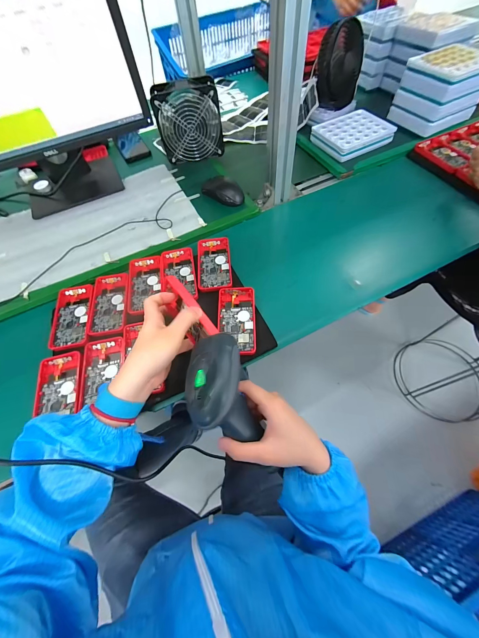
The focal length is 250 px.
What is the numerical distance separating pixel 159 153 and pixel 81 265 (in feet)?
1.445

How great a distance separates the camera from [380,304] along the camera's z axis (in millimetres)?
1203

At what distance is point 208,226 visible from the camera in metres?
0.527

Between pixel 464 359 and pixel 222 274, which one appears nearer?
pixel 222 274

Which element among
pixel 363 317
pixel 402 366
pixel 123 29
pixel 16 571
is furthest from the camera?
pixel 363 317

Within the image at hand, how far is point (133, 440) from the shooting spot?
0.295 m

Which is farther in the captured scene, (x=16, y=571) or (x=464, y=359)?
(x=464, y=359)

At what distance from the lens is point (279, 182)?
1.723 feet

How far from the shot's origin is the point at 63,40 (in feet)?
1.437

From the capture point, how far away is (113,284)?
0.469 m

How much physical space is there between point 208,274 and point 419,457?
1180 mm

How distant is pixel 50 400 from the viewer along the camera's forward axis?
365 millimetres

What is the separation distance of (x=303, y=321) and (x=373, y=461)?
3.263 ft

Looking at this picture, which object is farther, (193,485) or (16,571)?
(193,485)

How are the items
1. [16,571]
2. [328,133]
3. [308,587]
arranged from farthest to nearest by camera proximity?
[328,133], [308,587], [16,571]

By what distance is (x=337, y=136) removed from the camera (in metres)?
0.609

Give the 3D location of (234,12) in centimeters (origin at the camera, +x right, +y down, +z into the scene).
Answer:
(-2.6, -151.0, 121.2)

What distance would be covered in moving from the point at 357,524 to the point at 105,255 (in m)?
0.612

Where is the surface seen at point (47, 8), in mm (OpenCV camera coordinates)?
(-316, -510, 404)

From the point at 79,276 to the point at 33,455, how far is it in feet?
1.080

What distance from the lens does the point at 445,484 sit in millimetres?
952

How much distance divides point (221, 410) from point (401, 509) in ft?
4.002

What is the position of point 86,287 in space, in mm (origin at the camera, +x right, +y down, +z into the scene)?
(-294, -60, 471)
